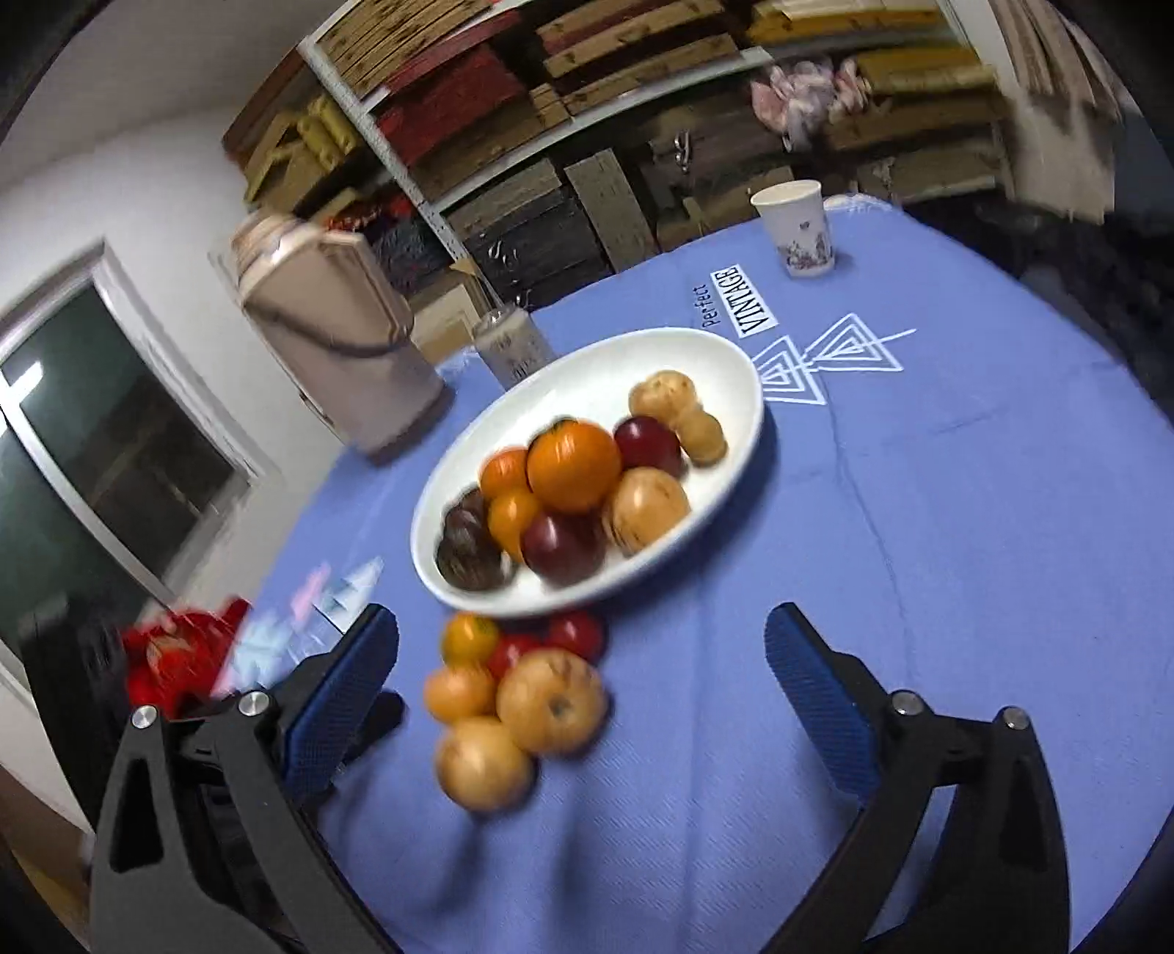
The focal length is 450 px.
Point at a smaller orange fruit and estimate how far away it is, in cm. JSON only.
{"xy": [511, 511], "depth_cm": 25.4}
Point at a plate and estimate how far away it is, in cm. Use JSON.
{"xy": [588, 385], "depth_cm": 37.9}
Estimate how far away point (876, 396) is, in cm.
22.5
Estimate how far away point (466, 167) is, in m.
1.091
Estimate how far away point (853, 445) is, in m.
0.212
